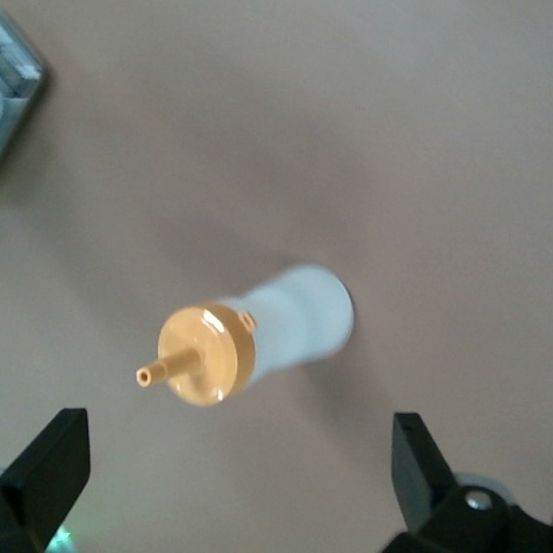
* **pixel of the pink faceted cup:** No pink faceted cup visible
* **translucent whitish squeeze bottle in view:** Yes
